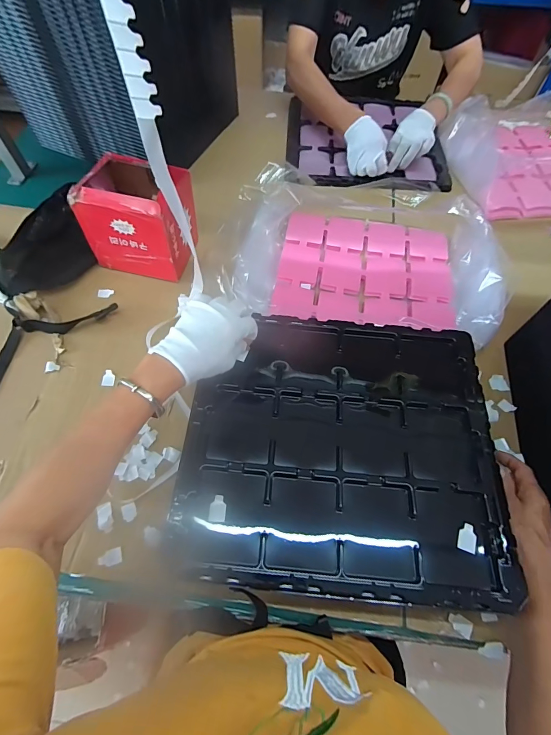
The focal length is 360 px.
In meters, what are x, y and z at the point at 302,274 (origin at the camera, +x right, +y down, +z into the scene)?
(0.050, -0.170, 0.654)

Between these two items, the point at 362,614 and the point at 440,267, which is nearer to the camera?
the point at 362,614

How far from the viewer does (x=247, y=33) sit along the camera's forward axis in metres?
1.513

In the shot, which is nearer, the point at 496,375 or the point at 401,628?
the point at 401,628

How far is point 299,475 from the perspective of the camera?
0.417 m

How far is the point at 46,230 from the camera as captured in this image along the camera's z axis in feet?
2.199

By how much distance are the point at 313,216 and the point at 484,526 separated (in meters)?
0.597

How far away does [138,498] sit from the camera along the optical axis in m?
0.471

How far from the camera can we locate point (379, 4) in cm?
79.7

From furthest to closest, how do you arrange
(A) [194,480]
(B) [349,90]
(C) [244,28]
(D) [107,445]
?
(C) [244,28]
(B) [349,90]
(A) [194,480]
(D) [107,445]

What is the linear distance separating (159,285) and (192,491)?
39.2 centimetres

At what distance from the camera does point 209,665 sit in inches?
11.81

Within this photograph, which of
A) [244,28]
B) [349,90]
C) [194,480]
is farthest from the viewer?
[244,28]

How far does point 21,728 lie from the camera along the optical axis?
19.2 cm

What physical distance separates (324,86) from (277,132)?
13.6 centimetres

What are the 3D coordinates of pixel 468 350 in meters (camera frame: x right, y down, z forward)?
(0.263, -0.023, 0.487)

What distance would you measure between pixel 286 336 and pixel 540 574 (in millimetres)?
388

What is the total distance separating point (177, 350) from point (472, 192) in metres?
0.691

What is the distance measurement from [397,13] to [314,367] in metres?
0.885

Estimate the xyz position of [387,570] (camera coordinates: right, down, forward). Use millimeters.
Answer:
(113, 205, 362)

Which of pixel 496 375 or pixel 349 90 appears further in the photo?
pixel 349 90

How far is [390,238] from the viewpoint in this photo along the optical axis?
0.700m

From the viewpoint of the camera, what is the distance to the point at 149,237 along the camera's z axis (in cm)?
57.6
